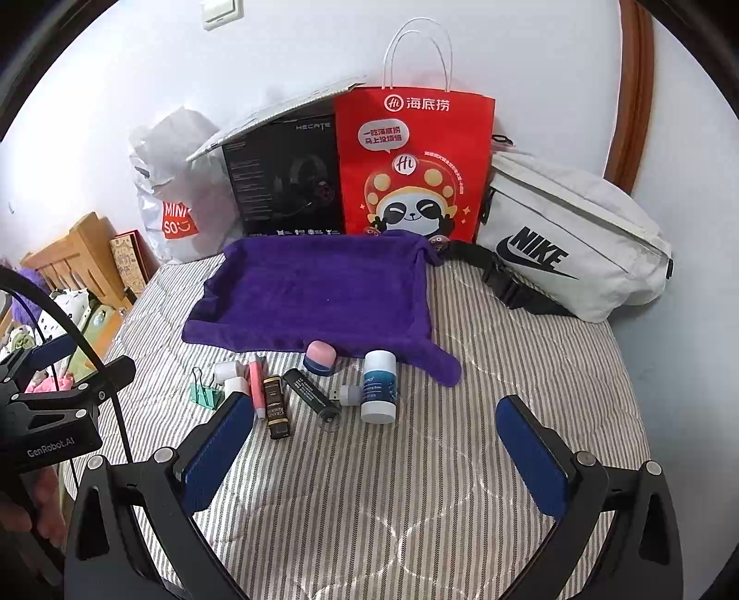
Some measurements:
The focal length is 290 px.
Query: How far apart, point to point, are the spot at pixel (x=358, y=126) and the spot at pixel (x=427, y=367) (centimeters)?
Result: distance from the spot at pixel (x=358, y=126) to the spot at pixel (x=427, y=367) is roughly 34.3 cm
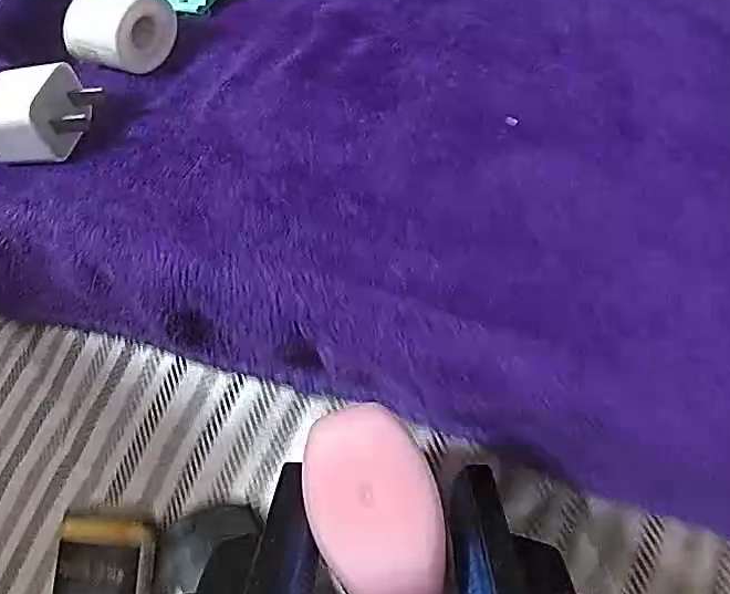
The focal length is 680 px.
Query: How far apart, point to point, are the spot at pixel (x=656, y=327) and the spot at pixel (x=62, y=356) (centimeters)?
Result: distance from the spot at pixel (x=656, y=327) to the spot at pixel (x=62, y=356) is roughly 14.5 cm
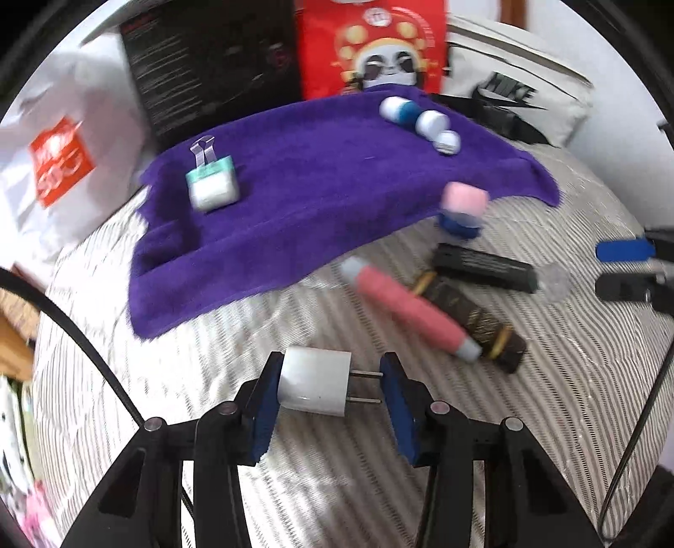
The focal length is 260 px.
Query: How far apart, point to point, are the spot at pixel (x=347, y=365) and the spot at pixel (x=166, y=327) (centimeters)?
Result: distance from the spot at pixel (x=347, y=365) to the spot at pixel (x=166, y=327) is roughly 12.4 cm
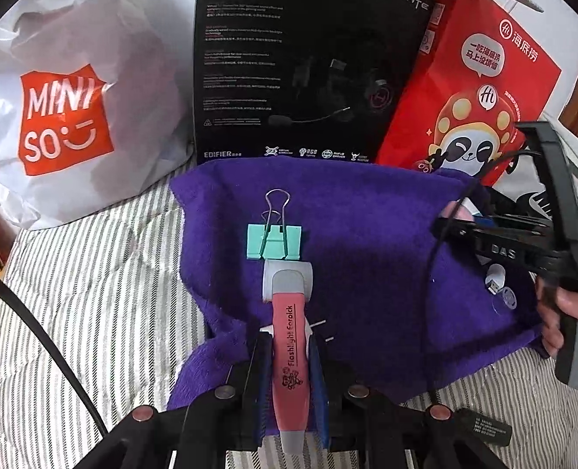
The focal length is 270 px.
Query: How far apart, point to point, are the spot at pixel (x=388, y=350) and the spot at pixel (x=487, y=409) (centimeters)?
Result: distance from the spot at pixel (x=388, y=350) to the spot at pixel (x=487, y=409) is roughly 12.3 cm
